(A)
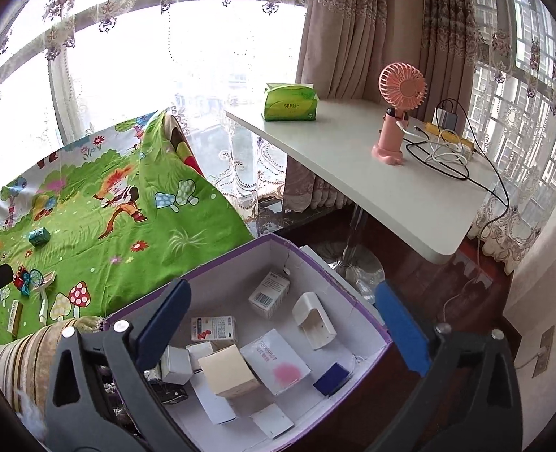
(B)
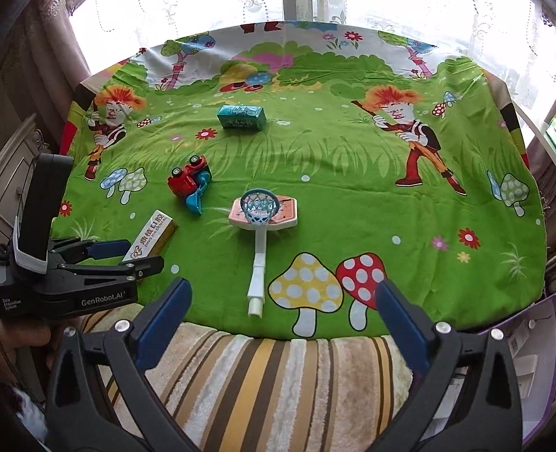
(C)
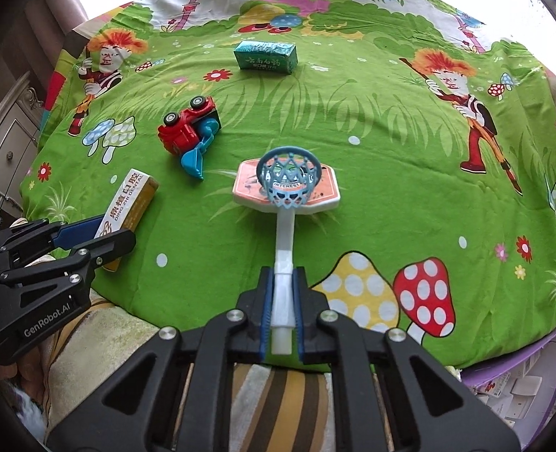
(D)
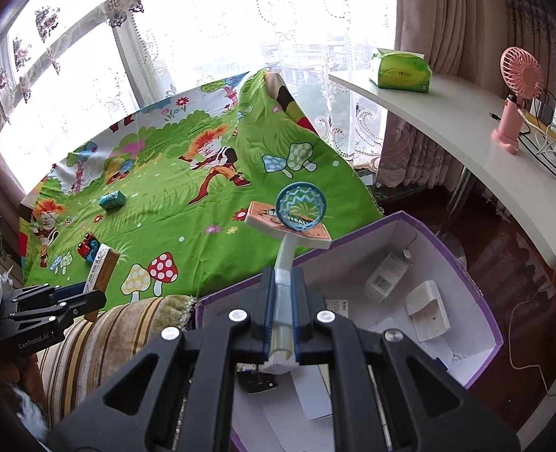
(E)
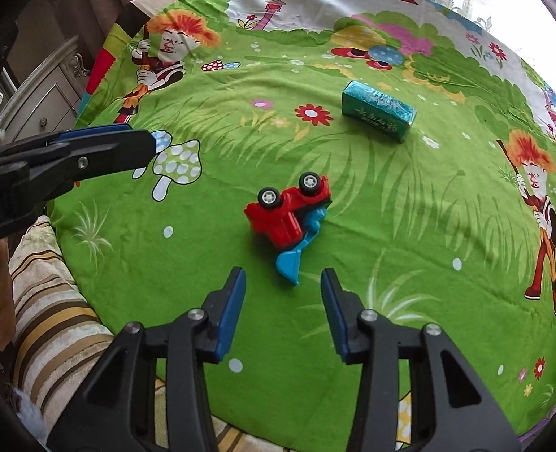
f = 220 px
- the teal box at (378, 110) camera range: 163 mm.
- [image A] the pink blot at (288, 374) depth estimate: 258 mm.
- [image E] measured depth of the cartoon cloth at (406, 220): 148 mm.
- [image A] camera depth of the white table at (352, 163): 347 mm.
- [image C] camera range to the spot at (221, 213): 153 mm.
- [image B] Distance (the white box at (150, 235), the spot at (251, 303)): 135 mm.
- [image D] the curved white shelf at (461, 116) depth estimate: 277 mm.
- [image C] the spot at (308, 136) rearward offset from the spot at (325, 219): 27 mm.
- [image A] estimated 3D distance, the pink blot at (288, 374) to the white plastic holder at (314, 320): 96 mm.
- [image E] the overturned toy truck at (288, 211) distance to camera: 128 mm.
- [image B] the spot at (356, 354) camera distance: 129 mm.
